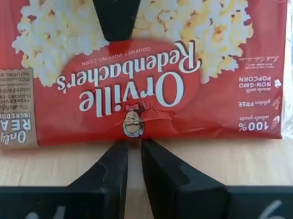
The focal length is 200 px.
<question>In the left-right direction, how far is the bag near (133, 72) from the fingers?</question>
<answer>Left 0.003 meters.</answer>
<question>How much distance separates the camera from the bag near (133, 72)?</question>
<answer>0.096 meters.</answer>
